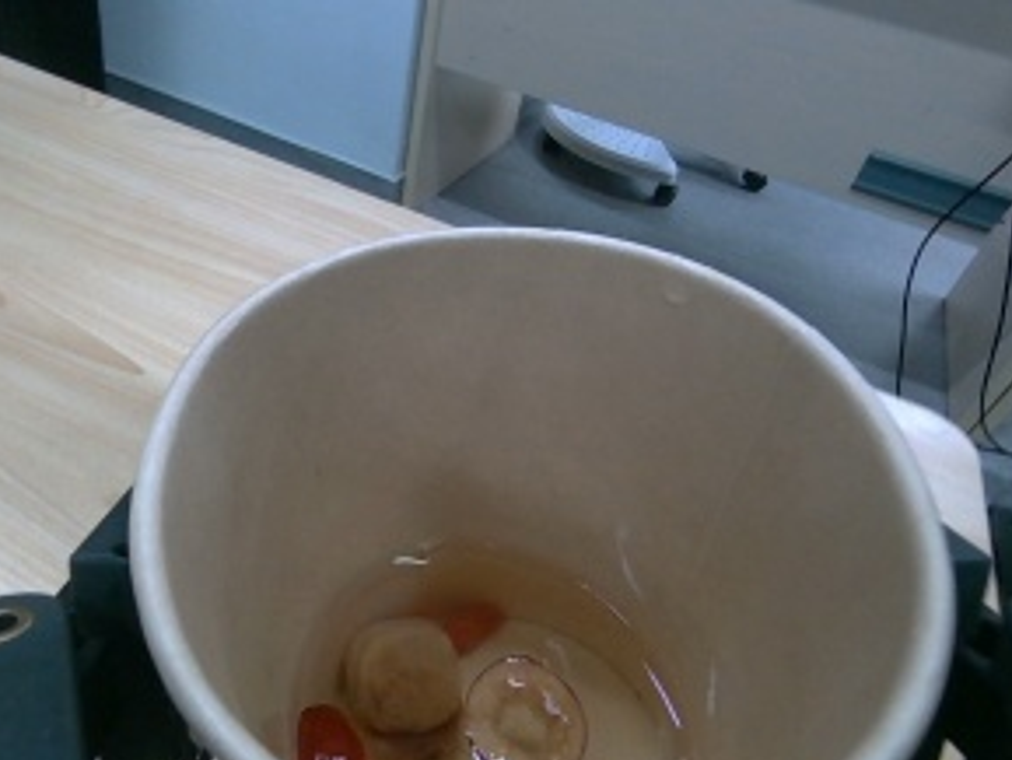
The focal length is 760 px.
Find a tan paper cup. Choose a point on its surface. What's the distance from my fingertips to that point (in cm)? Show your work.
Where the fingertips would meet: pixel (485, 464), depth ~ 11.2 cm
Tan paper cup: pixel (534, 394), depth ~ 11.2 cm
Forward = object depth - fingertip depth = 11.2 - 11.2 = 0.0 cm
Right of the fingertips ~ 0.7 cm
Down from the fingertips ~ -1.0 cm
Total distance = sqrt(forward**2 + right**2 + down**2) = sqrt(0.0**2 + 0.7**2 + (-1.0)**2) = 1.2 cm
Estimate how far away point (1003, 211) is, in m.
1.140
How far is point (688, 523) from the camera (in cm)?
10.3
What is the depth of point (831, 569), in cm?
7.9
